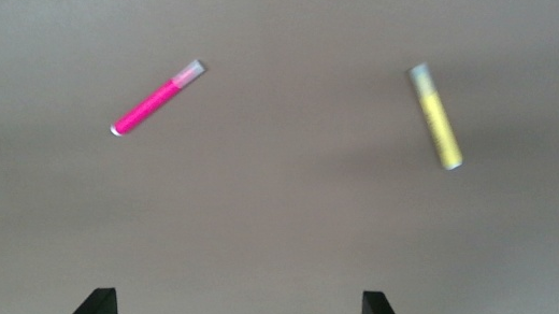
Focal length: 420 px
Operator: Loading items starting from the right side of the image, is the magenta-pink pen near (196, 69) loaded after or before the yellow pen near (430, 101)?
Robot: after
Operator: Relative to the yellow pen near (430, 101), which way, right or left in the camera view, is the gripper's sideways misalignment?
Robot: left
